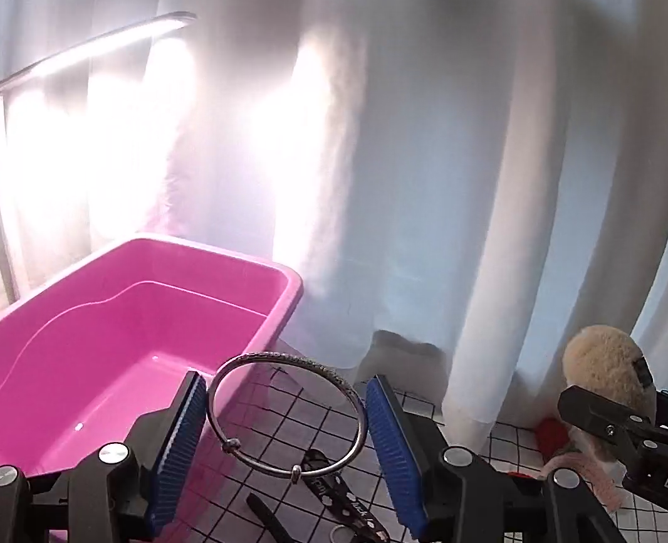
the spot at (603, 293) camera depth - 38 centimeters
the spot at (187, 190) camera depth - 44 centimeters
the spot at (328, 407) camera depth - 51 centimeters
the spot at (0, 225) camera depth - 41 centimeters
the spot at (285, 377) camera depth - 54 centimeters
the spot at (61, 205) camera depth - 52 centimeters
